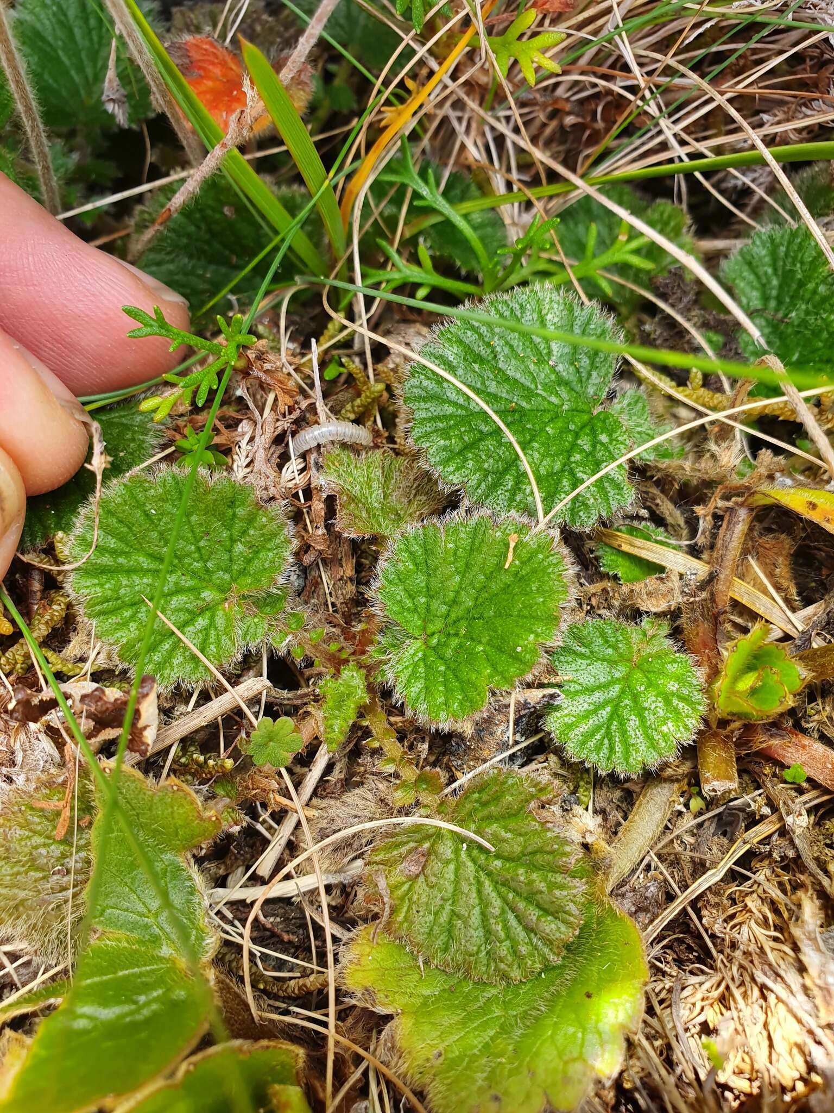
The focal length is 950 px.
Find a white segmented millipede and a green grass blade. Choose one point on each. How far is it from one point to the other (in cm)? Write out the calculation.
White segmented millipede: at (332, 435), depth ≈ 11.7 cm
Green grass blade: at (296, 143), depth ≈ 11.1 cm
Difference across the image ≈ 3.3 cm
Depth difference = 11.7 - 11.1 = 0.6 cm
Distance = √(difference across the image² + depth difference²) = √(3.3² + 0.6²) = 3.4 cm
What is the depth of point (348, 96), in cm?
13.3
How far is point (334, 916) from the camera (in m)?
0.108
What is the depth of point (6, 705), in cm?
11.0
